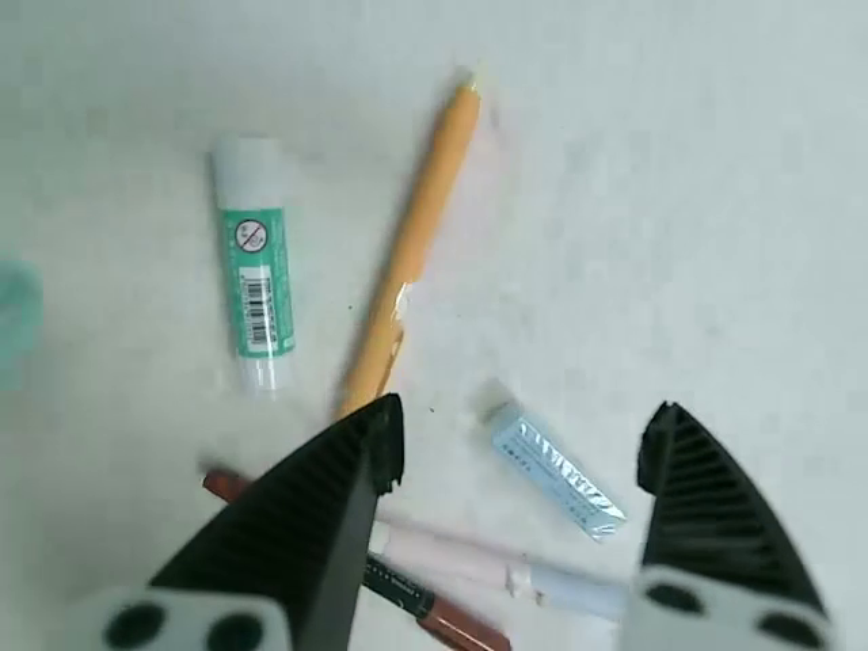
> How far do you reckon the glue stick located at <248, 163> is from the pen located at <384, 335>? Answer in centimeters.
7.2 centimeters
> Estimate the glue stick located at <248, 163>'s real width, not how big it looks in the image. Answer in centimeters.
1.9 centimeters
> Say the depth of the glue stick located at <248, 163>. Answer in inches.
7.9 inches
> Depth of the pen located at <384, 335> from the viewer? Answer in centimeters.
21.2 centimeters
